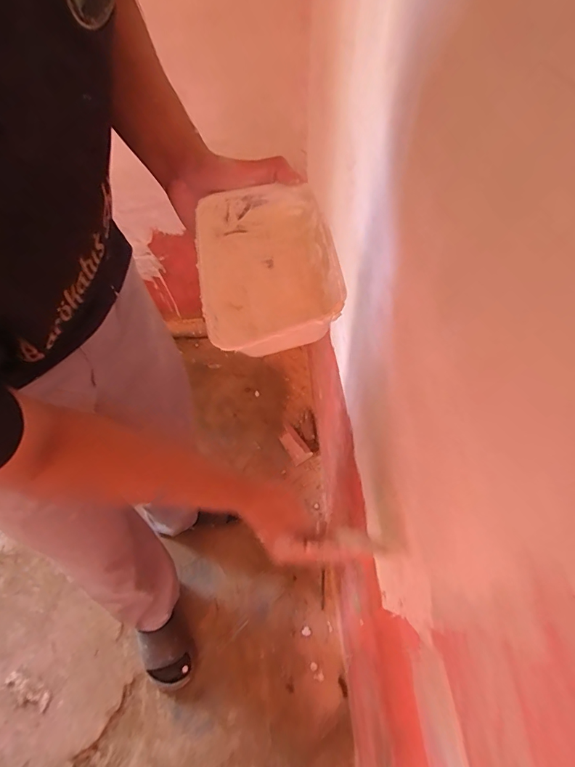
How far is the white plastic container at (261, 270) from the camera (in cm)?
38.0
